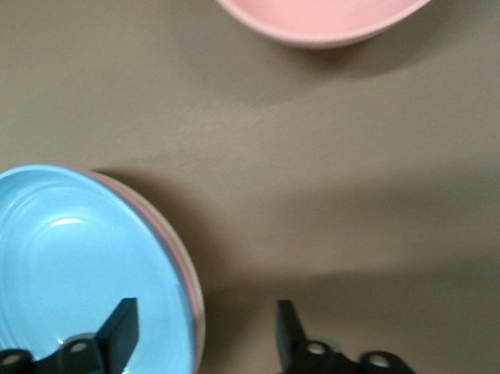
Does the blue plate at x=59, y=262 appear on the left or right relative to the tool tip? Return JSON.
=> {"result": "left"}
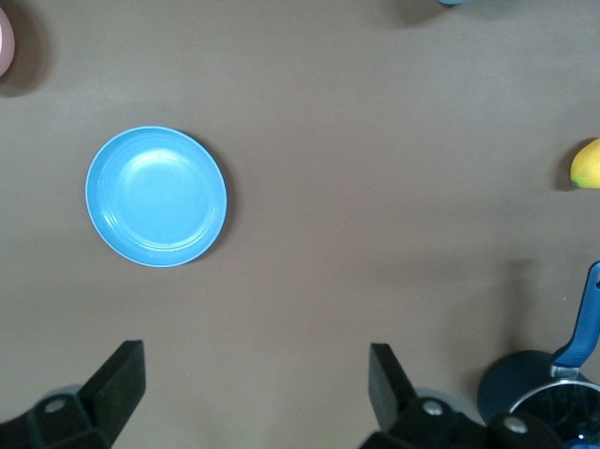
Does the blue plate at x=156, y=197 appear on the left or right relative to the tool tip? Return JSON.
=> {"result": "left"}
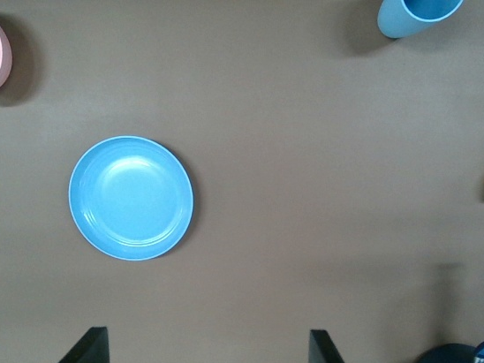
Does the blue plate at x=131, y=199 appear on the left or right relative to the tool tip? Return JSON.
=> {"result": "left"}
